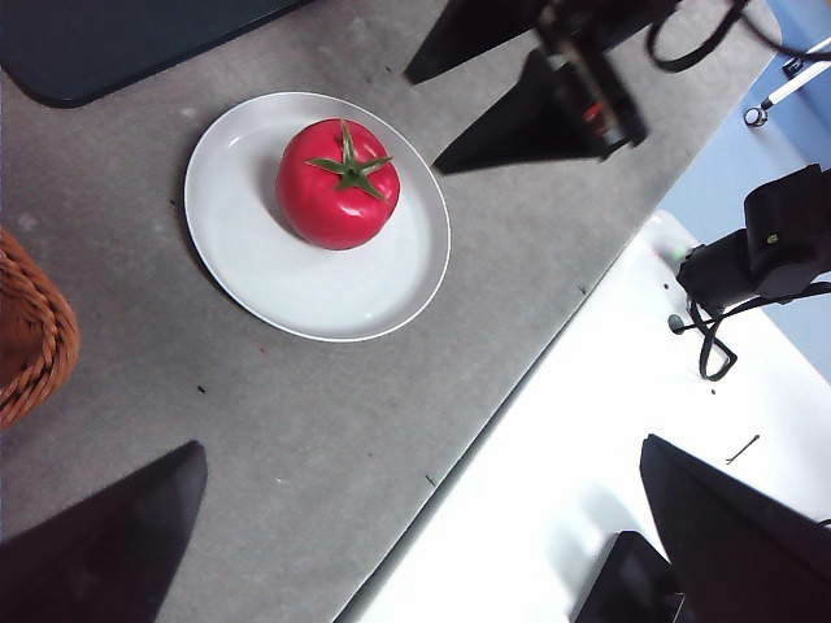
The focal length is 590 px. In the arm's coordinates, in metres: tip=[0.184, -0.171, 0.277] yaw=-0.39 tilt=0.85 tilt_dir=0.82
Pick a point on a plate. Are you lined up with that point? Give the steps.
Plate: at (353, 295)
Going straight down, the gripper lands at: (260, 533)
Error right in the image ~ 0.045 m
Error up in the image ~ 0.156 m
Image right, in the arm's axes = (cos(yaw), sin(yaw)) = (cos(-0.39), sin(-0.39)) = (0.925, -0.380)
Image up, in the arm's axes = (-sin(yaw), cos(yaw)) = (0.380, 0.925)
Move = error right * image right + error up * image up = 0.045 * (0.925, -0.380) + 0.156 * (0.380, 0.925) = (0.101, 0.127) m
Goal = tip + move = (0.184, -0.171) + (0.101, 0.127) = (0.285, -0.044) m
Distance to move = sqrt(0.101**2 + 0.127**2) = 0.162 m
Lined up (within 0.02 m)? 0.162 >= 0.02, so no
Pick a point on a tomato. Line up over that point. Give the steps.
Tomato: at (339, 187)
Going straight down, the gripper lands at: (260, 533)
Error right in the image ~ 0.017 m
Error up in the image ~ 0.198 m
Image right, in the arm's axes = (cos(yaw), sin(yaw)) = (cos(-0.39), sin(-0.39)) = (0.925, -0.380)
Image up, in the arm's axes = (-sin(yaw), cos(yaw)) = (0.380, 0.925)
Move = error right * image right + error up * image up = 0.017 * (0.925, -0.380) + 0.198 * (0.380, 0.925) = (0.091, 0.177) m
Goal = tip + move = (0.184, -0.171) + (0.091, 0.177) = (0.275, 0.006) m
Distance to move = sqrt(0.091**2 + 0.177**2) = 0.199 m
Lined up before moving (within 0.02 m)? 0.199 >= 0.02, so no
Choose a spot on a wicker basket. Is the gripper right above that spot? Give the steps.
Wicker basket: at (39, 327)
Going straight down, the gripper lands at: (260, 533)
Error right in the image ~ -0.118 m
Error up in the image ~ 0.082 m
Image right, in the arm's axes = (cos(yaw), sin(yaw)) = (cos(-0.39), sin(-0.39)) = (0.925, -0.380)
Image up, in the arm's axes = (-sin(yaw), cos(yaw)) = (0.380, 0.925)
Move = error right * image right + error up * image up = -0.118 * (0.925, -0.380) + 0.082 * (0.380, 0.925) = (-0.078, 0.121) m
Goal = tip + move = (0.184, -0.171) + (-0.078, 0.121) = (0.106, -0.050) m
Distance to move = sqrt((-0.078)**2 + 0.121**2) = 0.144 m
Lined up (within 0.02 m)? 0.144 >= 0.02, so no
